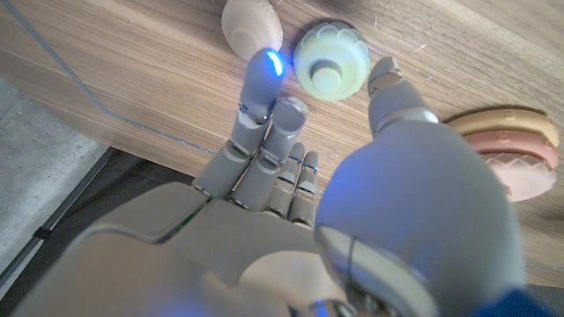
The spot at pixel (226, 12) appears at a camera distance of 145 millimeters.
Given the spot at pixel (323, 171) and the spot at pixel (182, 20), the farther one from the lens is the spot at pixel (323, 171).
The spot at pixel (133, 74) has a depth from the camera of 268 millimeters.
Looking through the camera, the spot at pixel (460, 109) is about 177 millimeters away.
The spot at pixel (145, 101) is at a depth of 322 millimeters.
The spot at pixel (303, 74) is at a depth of 168 millimeters.
